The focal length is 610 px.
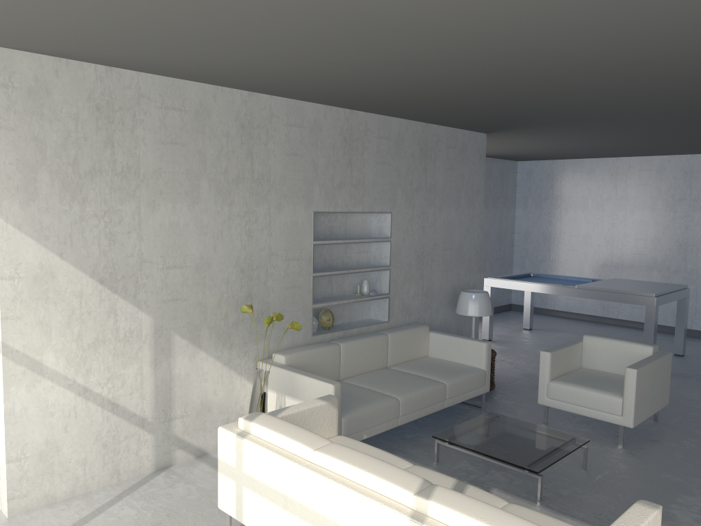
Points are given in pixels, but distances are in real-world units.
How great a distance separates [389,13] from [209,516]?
2.74 meters

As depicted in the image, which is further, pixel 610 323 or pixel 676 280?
pixel 610 323

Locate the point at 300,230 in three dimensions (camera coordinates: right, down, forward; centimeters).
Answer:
(-38, -25, 464)

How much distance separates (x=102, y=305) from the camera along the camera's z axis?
11.8ft

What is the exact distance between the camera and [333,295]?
5244 millimetres

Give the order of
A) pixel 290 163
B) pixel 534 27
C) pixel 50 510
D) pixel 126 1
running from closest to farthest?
1. pixel 126 1
2. pixel 534 27
3. pixel 50 510
4. pixel 290 163

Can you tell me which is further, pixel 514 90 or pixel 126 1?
pixel 514 90

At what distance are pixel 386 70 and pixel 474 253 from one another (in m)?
3.25

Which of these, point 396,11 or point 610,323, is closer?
point 396,11

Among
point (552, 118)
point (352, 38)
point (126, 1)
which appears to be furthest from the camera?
point (552, 118)

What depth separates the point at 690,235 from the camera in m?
8.31

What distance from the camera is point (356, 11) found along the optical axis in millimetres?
2416

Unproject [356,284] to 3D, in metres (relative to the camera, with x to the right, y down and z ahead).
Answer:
(0.05, 0.19, 5.44)

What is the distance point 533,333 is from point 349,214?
425 cm

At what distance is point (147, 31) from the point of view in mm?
2769

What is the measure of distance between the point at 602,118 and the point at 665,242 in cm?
419

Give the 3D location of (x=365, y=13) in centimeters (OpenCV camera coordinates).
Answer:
(6, -100, 244)

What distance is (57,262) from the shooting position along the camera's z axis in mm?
3384

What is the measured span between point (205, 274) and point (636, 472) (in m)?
3.16

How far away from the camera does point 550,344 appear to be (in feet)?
25.4

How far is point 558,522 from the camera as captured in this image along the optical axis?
264 centimetres

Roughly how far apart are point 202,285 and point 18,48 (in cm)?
172

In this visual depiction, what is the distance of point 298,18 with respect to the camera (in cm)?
253
